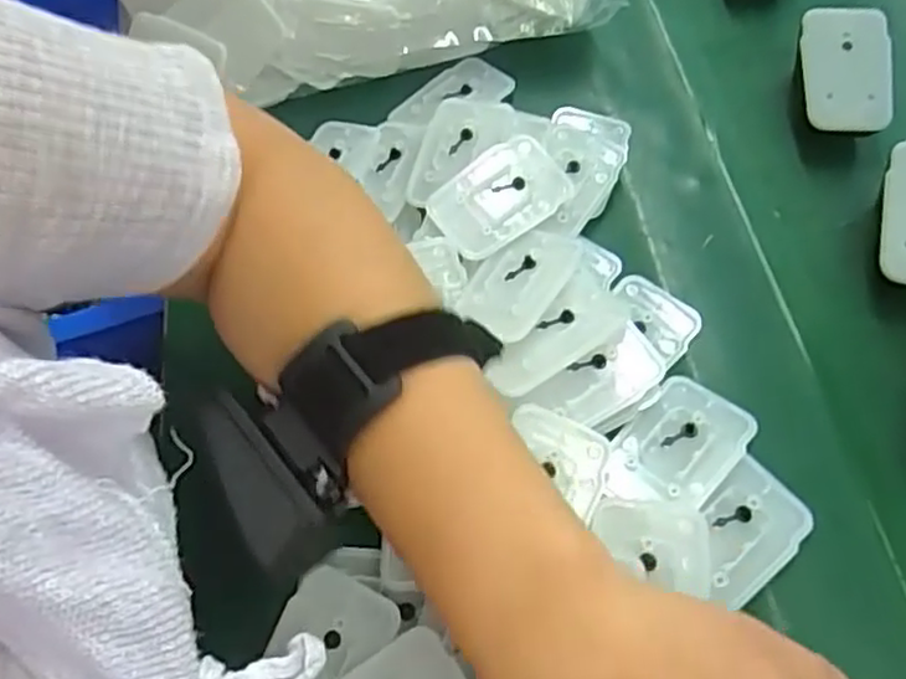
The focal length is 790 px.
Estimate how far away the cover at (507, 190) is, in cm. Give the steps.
Endpoints: (448, 241), (551, 156)
True size: about 6.6 cm
Size in the image = sqrt((551 - 448)^2 + (241 - 156)^2) = 134 px
Depth = focal length * true size / size in the image = 790 * 6.6 / 134 = 38.9 cm
